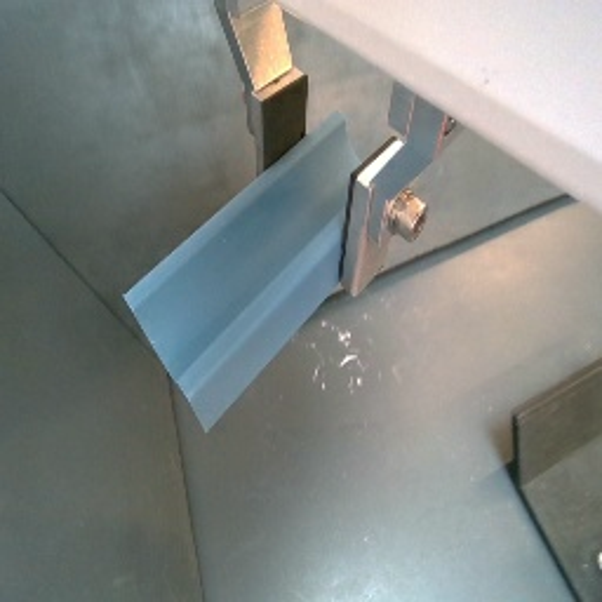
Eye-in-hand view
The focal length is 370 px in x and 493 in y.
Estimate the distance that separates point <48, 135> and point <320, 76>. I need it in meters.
Somewhere around 0.188 m.

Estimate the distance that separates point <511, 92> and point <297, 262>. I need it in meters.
Somewhere around 0.084 m.

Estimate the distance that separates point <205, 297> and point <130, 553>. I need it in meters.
Somewhere around 0.128 m.

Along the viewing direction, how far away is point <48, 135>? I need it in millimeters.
Its depth is about 231 mm.

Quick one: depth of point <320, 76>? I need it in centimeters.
That's 27.5 cm.

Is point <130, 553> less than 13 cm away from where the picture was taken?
no

